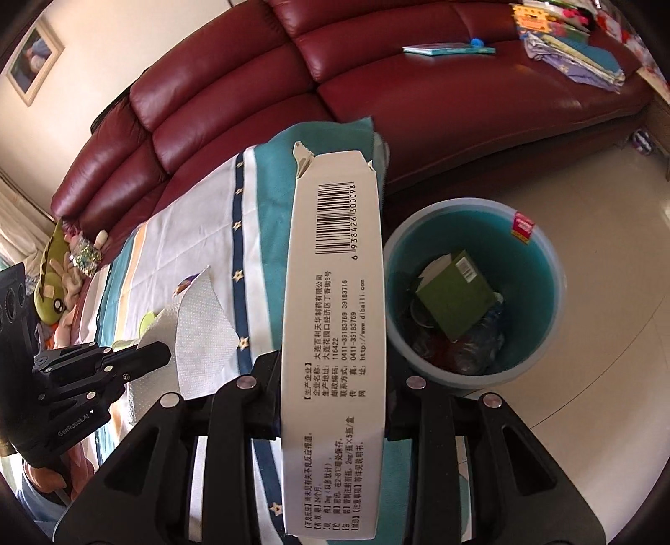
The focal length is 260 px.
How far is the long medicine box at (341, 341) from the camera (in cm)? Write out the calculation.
Actual size: about 3.4 cm
Endpoints: (282, 340), (385, 343)
Size in pixels = sqrt((385 - 282)^2 + (343 - 340)^2) = 103 px
Distance = focal length * actual size / size in pixels = 260 * 3.4 / 103 = 8.6 cm
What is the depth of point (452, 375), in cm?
21.4
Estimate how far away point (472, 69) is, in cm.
46.1
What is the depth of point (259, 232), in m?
0.329
